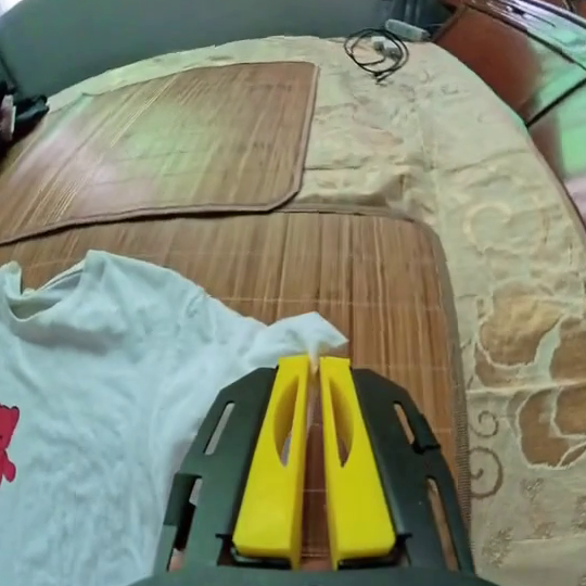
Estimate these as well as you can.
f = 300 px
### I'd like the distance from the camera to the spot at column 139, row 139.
Around 63.0 cm

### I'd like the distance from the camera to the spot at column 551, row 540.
Around 16.3 cm

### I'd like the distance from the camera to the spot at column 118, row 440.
Around 29.0 cm

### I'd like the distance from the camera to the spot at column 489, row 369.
Around 30.1 cm

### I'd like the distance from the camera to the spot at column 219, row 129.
Around 61.4 cm

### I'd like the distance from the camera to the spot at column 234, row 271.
Around 40.8 cm

